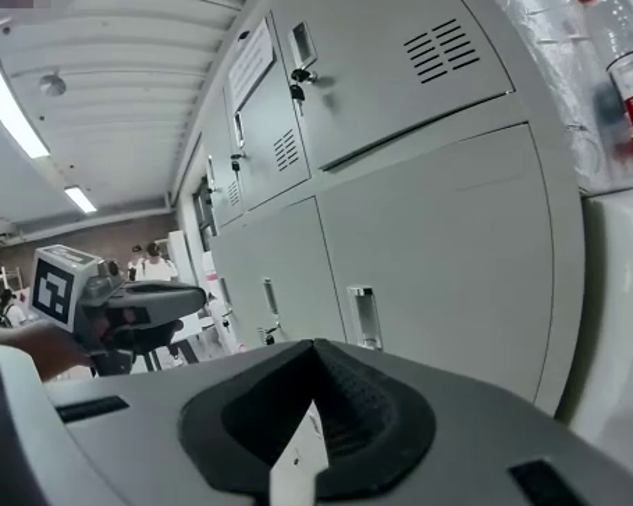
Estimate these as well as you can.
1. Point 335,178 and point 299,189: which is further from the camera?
Point 299,189
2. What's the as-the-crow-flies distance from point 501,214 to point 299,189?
29.9 centimetres
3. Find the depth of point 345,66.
21.9 centimetres
